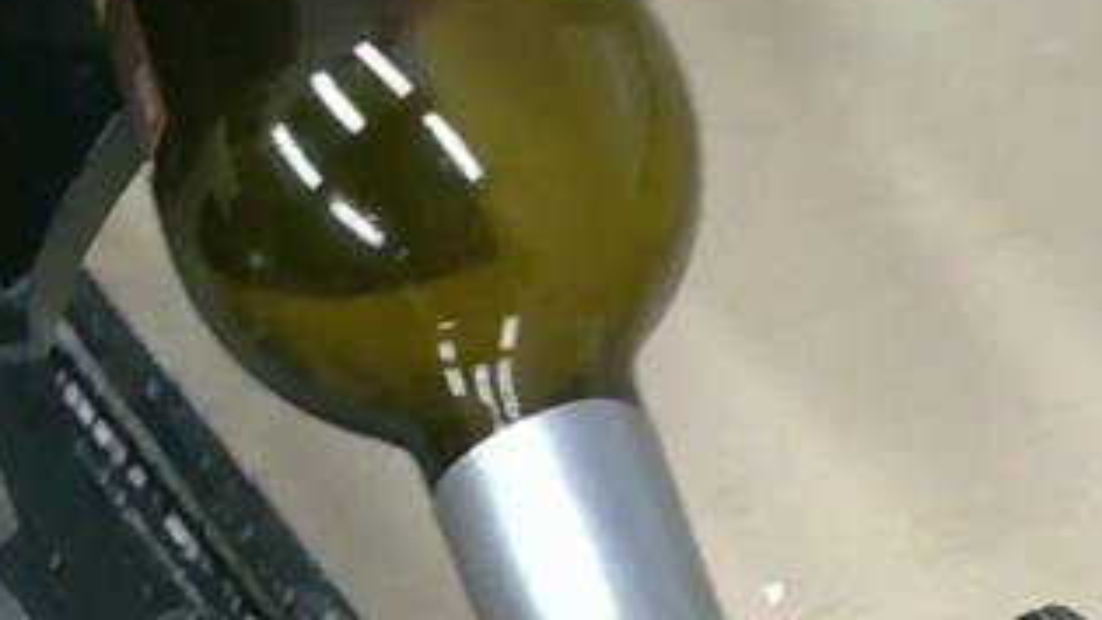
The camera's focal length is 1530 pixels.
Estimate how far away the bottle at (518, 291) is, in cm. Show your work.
Real size: about 5.6 cm
Edges: (291, 400), (695, 207)
Size in pixels = sqrt((695 - 291)^2 + (400 - 207)^2) = 448 px
Depth = focal length * real size / size in pixels = 1530 * 5.6 / 448 = 19.1 cm
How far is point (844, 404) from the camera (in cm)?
39.4
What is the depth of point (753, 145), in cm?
39.7
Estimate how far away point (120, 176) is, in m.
0.259
